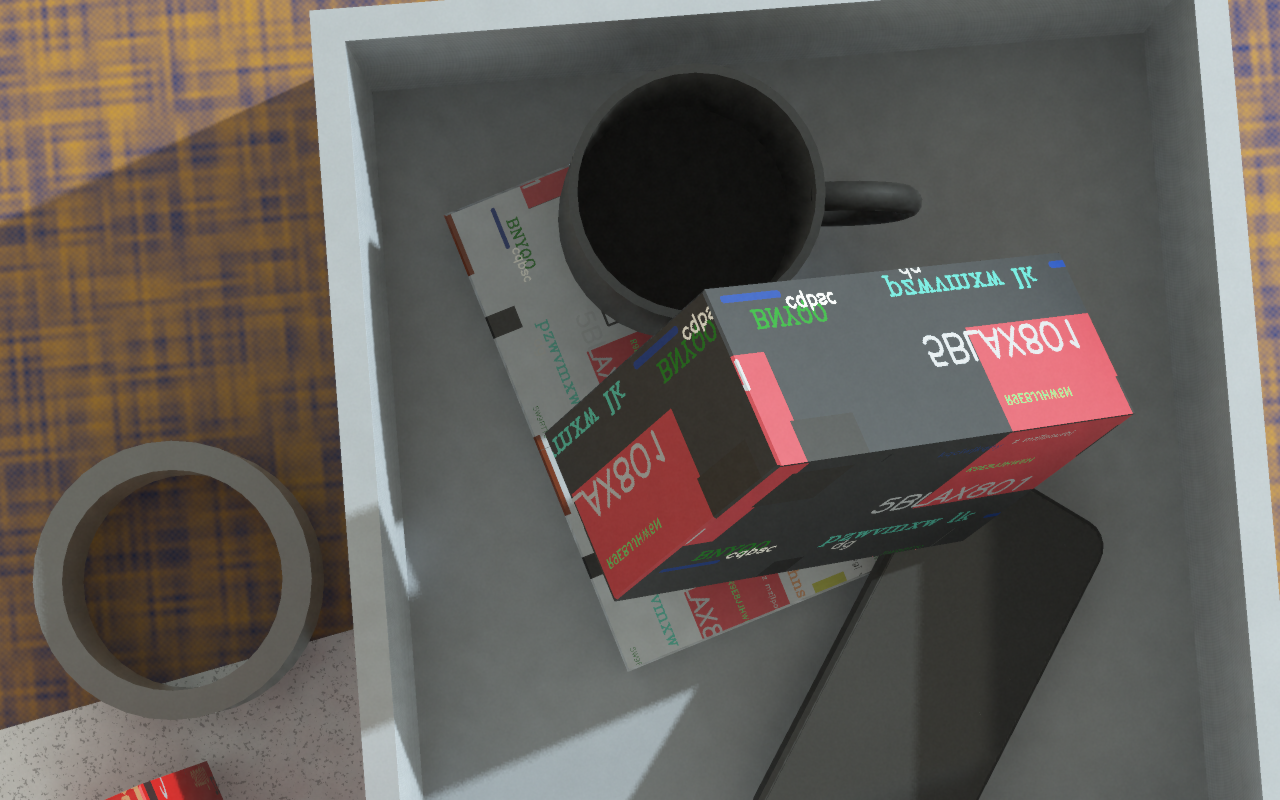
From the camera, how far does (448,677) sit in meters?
1.29

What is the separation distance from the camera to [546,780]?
128.4 centimetres

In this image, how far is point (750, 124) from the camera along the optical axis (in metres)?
1.24

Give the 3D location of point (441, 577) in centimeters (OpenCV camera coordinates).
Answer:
(-7.1, 6.3, 128.8)

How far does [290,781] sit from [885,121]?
31.8 centimetres

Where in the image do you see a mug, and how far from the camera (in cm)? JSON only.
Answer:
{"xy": [701, 193], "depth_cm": 125.2}

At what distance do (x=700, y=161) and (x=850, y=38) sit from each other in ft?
0.22

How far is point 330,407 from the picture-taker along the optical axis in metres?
1.30

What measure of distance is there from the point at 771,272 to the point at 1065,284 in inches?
4.52

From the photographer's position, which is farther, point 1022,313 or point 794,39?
point 794,39

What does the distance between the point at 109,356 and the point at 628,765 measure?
23.7cm

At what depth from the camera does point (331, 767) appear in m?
1.29

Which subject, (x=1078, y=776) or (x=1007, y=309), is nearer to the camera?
(x=1007, y=309)

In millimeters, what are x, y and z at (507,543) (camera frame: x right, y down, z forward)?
(-47, 51, 1289)

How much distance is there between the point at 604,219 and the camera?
124.9cm

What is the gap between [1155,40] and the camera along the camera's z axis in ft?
4.17

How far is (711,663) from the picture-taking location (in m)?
1.29

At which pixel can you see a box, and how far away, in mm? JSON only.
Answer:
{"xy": [834, 420], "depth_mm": 1094}
